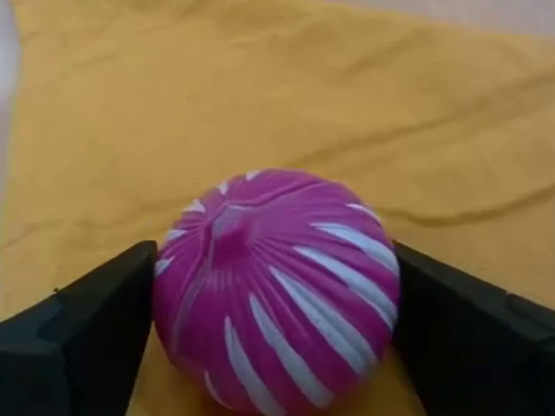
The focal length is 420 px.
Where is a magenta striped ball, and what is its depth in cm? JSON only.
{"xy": [278, 286], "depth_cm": 8.0}
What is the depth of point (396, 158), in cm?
12.6
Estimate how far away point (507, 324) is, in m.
0.062
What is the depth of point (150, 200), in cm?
13.9
